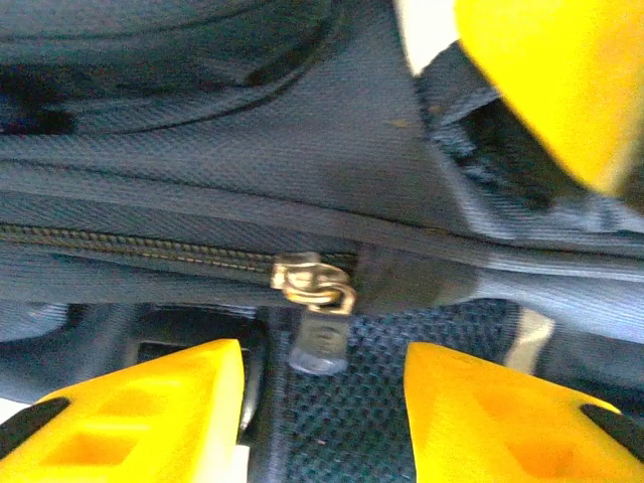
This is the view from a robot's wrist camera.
(1) Tell me which of the spot at pixel (x=356, y=101) and the spot at pixel (x=589, y=416) sits nearer to the lens.
Solution: The spot at pixel (x=589, y=416)
(2) Tell me which of the spot at pixel (x=362, y=155) and the spot at pixel (x=139, y=311) sits nearer to the lens.
Solution: The spot at pixel (x=362, y=155)
(3) Tell me which of the spot at pixel (x=135, y=389) and the brass slider near (x=312, y=282) sits nearer to the lens.
Solution: The spot at pixel (x=135, y=389)
(4) Tell me which of the spot at pixel (x=548, y=394) and the spot at pixel (x=58, y=276) sits nearer to the lens.
Solution: The spot at pixel (x=548, y=394)
(5) Please estimate how far the spot at pixel (x=548, y=394) lies from the spot at pixel (x=58, y=276).
Solution: ~0.110 metres
(6) How far are the spot at pixel (x=356, y=101) and the brass slider near (x=312, y=282) from each other?
Solution: ~0.042 metres
(7) Please estimate how far the spot at pixel (x=139, y=311) lies from the spot at pixel (x=589, y=416).
Solution: ~0.105 metres
